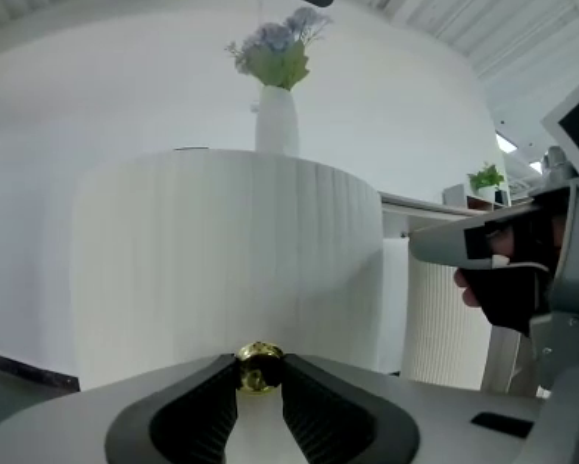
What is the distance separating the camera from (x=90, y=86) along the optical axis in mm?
770

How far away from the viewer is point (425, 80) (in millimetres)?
1272

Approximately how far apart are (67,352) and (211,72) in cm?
152.0

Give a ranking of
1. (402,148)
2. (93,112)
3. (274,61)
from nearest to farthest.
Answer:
1. (274,61)
2. (93,112)
3. (402,148)

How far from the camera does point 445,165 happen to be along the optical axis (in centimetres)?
121.1

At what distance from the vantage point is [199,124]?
88.9cm

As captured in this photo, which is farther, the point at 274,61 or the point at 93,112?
the point at 93,112

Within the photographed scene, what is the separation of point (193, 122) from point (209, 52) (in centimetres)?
45.4

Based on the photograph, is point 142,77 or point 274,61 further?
point 142,77

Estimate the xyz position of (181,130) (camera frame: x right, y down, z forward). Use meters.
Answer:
(-0.463, -0.458, 0.867)

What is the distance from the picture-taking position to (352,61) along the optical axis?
1133 millimetres

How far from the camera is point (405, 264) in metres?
1.07

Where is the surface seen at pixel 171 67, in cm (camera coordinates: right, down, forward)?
(-56.2, -84.4, 88.2)

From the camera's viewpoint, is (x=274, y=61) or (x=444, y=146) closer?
(x=274, y=61)

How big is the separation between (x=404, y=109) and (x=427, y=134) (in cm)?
20.4

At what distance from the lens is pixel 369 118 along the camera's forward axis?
1.10 m

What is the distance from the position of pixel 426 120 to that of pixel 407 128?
0.21m

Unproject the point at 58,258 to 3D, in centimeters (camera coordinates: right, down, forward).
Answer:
(-101.9, 10.7, 67.7)

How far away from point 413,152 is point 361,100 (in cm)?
39.5

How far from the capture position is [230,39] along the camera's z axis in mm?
973

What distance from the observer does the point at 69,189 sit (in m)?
0.72

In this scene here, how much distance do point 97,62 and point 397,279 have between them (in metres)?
1.96

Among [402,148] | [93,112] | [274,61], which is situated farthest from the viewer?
[402,148]
